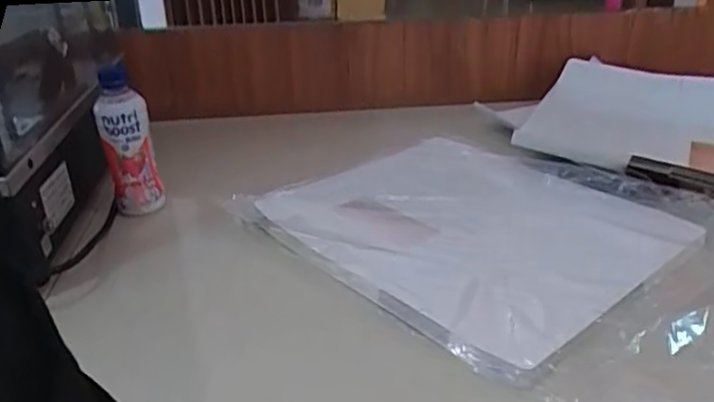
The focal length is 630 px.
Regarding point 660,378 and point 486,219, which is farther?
point 486,219

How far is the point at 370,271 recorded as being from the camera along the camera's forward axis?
59.8 centimetres

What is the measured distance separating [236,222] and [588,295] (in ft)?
1.26

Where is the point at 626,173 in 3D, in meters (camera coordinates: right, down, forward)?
(0.300, -0.031, 0.701)

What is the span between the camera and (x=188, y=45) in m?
1.13

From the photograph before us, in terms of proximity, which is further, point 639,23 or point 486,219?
point 639,23

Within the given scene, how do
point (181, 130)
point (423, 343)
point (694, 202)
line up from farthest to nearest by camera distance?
point (181, 130)
point (694, 202)
point (423, 343)

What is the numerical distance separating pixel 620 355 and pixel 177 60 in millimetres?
916

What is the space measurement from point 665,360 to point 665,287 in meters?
0.09

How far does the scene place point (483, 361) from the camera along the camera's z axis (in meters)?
0.49

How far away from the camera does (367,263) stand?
608mm

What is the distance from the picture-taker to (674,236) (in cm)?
63.6

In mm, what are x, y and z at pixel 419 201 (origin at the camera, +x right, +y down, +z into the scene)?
(72, 1, 732)

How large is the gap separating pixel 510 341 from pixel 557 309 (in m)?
0.06

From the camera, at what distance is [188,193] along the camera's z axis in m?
1.04

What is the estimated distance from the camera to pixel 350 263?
1.993ft

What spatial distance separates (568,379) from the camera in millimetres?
466

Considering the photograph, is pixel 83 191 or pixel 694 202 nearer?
pixel 694 202

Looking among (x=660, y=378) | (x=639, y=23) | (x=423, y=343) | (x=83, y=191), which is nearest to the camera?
(x=660, y=378)

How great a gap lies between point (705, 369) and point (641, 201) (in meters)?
0.27

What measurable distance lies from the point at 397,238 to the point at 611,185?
0.25 m

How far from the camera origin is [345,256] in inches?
24.64

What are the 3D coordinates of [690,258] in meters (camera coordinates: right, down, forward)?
(0.317, 0.055, 0.599)
